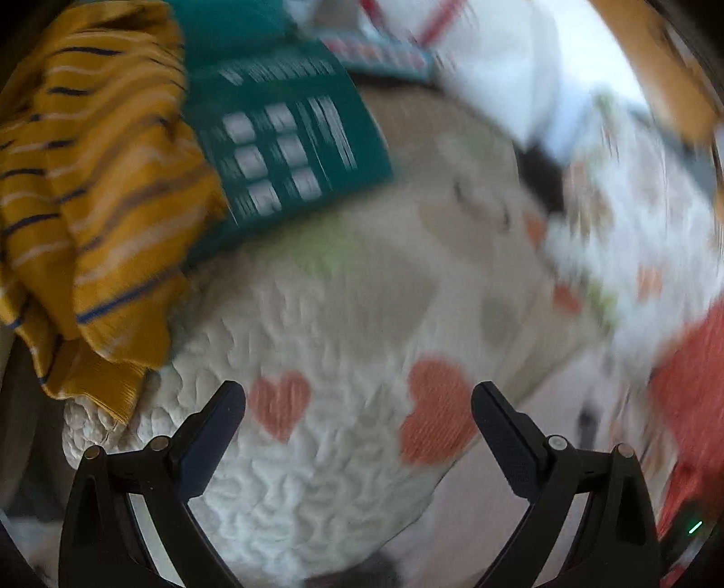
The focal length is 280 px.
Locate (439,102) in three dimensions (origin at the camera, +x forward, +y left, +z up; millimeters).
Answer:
(371, -137, 342)

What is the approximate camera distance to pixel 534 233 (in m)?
0.38

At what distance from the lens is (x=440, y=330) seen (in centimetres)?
23.9

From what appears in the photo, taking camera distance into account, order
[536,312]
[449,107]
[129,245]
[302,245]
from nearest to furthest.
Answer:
1. [129,245]
2. [302,245]
3. [536,312]
4. [449,107]

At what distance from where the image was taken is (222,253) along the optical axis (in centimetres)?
19.7

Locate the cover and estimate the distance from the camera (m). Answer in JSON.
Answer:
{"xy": [353, 316], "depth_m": 0.211}

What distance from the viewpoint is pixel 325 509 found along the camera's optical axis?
145mm

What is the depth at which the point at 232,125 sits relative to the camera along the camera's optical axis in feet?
0.57

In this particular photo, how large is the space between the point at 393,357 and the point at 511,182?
452 mm

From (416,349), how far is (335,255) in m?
0.10

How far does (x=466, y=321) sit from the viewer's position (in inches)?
10.01

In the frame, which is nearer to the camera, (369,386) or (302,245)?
(369,386)

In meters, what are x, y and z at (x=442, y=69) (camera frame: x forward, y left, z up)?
(0.332, -0.141, 0.396)

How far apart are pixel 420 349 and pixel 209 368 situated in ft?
0.53

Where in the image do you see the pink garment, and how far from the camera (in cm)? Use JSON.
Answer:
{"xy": [534, 407], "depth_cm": 24.3}

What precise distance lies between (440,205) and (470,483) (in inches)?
11.84

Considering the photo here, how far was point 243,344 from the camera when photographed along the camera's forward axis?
0.17 meters

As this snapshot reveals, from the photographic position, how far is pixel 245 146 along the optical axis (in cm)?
18.3

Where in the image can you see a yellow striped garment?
(86,203)

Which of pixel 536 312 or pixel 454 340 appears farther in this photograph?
pixel 536 312

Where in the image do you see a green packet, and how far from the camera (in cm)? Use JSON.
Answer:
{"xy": [281, 149], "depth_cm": 20.1}
